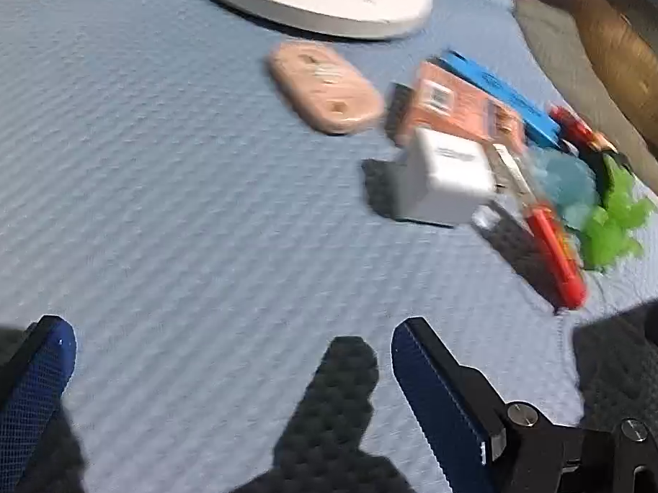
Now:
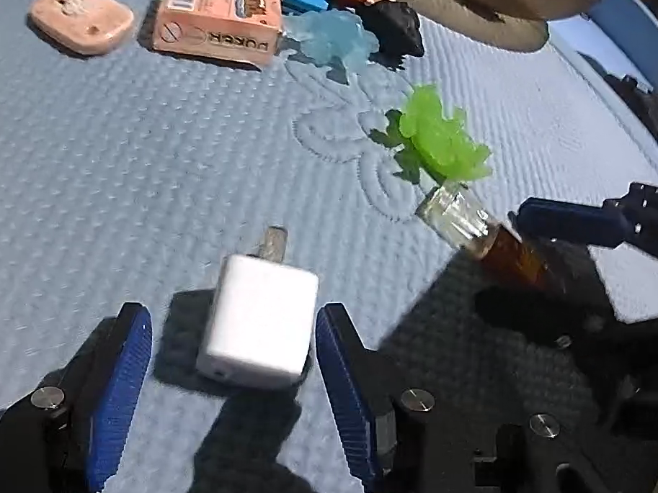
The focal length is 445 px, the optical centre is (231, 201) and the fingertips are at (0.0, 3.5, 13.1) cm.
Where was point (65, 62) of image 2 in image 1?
[303, 131]
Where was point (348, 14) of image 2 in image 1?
[580, 161]
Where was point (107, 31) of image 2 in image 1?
[356, 112]
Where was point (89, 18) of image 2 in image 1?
[336, 90]
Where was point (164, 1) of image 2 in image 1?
[417, 94]
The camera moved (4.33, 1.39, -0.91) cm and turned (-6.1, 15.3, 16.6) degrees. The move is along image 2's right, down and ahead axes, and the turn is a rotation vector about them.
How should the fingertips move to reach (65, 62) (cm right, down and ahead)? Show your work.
In image 1: (303, 131)
Lens distortion: too large to triangulate
Depth by eye ≈ 17.6 cm
Right of the camera ≈ -7.2 cm
Down from the camera ≈ -6.0 cm
Offset = (right, down, depth) - fingertips = (-7.2, -6.0, 17.6) - (0.0, 3.5, 13.1) = (-7.2, -9.5, 4.5) cm
Would closing now pinch that exact spot? no
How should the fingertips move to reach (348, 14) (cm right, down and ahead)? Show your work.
In image 1: (580, 161)
Lens distortion: too large to triangulate
Depth by eye ≈ 19.6 cm
Right of the camera ≈ 5.7 cm
Down from the camera ≈ -9.0 cm
Offset = (right, down, depth) - fingertips = (5.7, -9.0, 19.6) - (0.0, 3.5, 13.1) = (5.7, -12.5, 6.5) cm
Would closing now pinch that exact spot? no
